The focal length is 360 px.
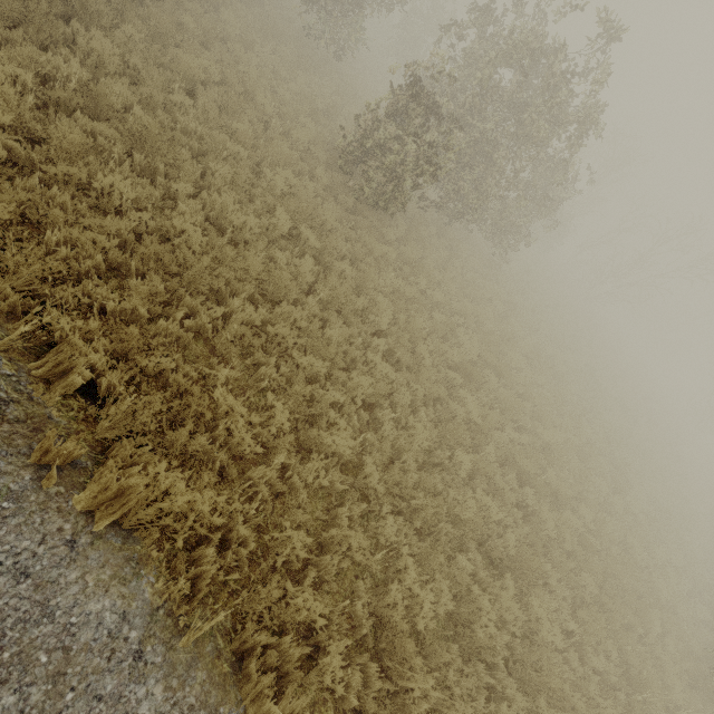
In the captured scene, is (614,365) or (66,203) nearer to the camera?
(66,203)

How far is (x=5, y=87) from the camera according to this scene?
464 cm

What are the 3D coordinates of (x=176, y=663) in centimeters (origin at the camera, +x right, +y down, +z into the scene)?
(-146, 248, 290)

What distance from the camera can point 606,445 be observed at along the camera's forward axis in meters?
13.7

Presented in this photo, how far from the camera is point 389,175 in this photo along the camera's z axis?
10.1 meters

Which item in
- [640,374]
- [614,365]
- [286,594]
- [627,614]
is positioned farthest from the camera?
[640,374]

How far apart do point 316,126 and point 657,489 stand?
20.9 meters

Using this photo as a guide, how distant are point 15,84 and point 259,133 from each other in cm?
513

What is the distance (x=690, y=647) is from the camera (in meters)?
9.25

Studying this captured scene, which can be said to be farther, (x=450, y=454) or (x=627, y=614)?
(x=627, y=614)

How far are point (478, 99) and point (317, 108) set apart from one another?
6117 mm

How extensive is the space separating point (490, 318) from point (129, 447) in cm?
1256

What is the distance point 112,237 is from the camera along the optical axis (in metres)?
4.54

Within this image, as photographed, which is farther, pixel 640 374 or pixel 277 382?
pixel 640 374

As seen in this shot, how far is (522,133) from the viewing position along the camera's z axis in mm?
11180

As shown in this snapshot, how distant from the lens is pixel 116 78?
675 centimetres

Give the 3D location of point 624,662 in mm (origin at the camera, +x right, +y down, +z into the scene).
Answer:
(5645, 6447, 7543)

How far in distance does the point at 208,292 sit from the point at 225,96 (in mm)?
6988

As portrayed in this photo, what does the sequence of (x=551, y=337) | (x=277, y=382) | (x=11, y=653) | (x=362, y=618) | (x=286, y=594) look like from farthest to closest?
1. (x=551, y=337)
2. (x=277, y=382)
3. (x=362, y=618)
4. (x=286, y=594)
5. (x=11, y=653)

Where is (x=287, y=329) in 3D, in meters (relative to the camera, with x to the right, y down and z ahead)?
(-1.08, -0.42, 5.55)

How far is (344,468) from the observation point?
5.67 m

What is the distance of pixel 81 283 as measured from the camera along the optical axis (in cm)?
434
